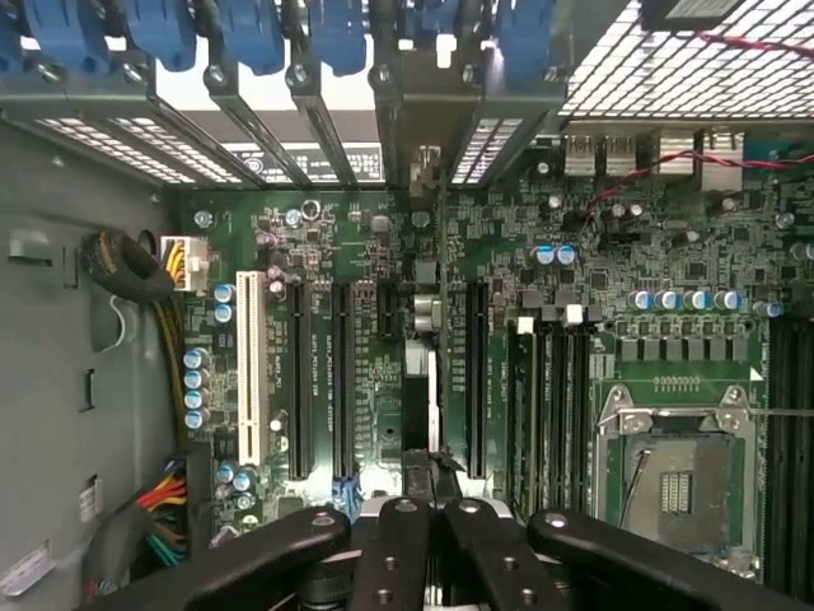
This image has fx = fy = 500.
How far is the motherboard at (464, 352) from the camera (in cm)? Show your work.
Real size ≈ 27.4 cm
Opposite edges: (186, 332), (768, 375)
Size in the image = √((768 - 186)² + (375 - 332)²) = 584 px
Depth = focal length · real size / size in the image = 500 · 27.4 / 584 = 23.5 cm
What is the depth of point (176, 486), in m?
0.207
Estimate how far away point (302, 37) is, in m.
0.117
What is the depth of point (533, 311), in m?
0.232
